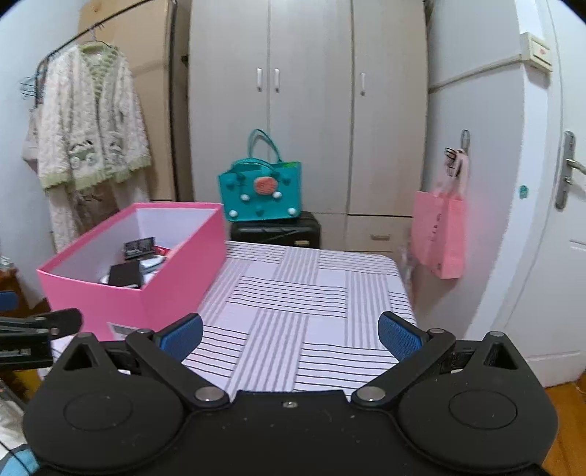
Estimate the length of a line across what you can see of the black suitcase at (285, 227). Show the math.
True span ≈ 33.5 cm
Edge pixels: (232, 223), (320, 230)
Apparent span = √((320 − 232)² + (230 − 223)²) = 88 px
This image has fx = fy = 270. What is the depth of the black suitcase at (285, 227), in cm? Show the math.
Distance from the camera = focal length × true span ÷ apparent span = 270 × 33.5 ÷ 88 = 102.8 cm
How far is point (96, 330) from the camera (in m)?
0.267
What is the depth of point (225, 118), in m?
1.011
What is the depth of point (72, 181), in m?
0.777
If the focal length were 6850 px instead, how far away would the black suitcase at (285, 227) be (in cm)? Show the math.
Distance from the camera = focal length × true span ÷ apparent span = 6850 × 33.5 ÷ 88 = 2607.7 cm
